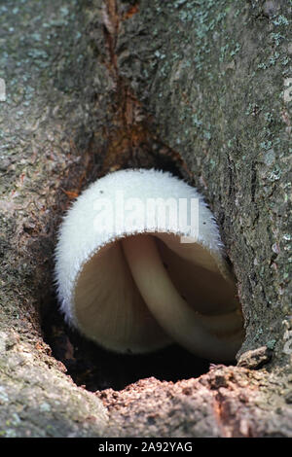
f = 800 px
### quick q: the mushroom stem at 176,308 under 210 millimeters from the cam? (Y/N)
N.

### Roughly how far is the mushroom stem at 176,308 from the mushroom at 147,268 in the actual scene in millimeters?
26

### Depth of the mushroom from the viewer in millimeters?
419

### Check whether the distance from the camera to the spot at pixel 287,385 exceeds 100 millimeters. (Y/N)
Y.

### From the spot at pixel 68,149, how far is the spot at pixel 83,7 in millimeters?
80

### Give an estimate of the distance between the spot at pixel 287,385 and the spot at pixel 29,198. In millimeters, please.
164

